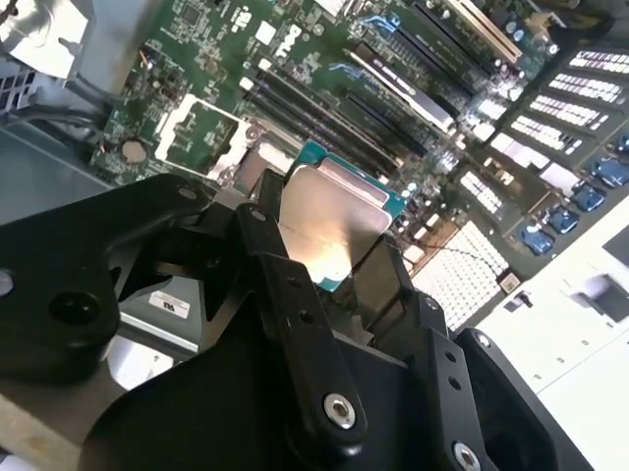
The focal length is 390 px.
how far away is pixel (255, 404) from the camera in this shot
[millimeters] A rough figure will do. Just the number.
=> 66
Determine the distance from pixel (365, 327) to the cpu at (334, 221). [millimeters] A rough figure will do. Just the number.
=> 40
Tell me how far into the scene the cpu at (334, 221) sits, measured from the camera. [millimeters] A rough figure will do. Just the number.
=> 144
